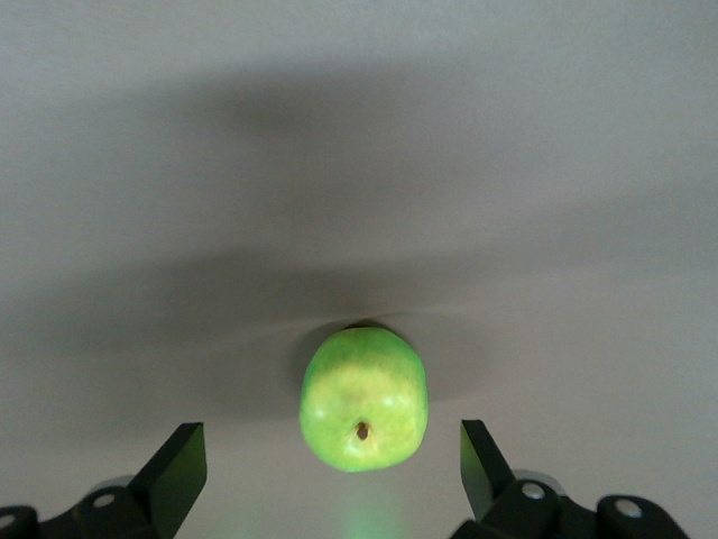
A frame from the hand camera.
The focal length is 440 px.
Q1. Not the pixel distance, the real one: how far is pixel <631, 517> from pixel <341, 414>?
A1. 162mm.

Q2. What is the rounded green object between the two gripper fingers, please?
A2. An apple

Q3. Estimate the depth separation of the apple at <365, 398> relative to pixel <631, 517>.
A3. 143mm.

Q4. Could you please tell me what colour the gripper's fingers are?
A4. Black

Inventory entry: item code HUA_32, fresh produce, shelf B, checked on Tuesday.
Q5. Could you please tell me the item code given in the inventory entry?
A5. The item code is HUA_32.

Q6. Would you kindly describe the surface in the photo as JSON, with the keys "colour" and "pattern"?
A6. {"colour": "light grey", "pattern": "plain"}

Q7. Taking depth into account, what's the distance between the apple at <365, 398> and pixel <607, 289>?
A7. 164mm.

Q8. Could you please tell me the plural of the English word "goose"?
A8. Geese

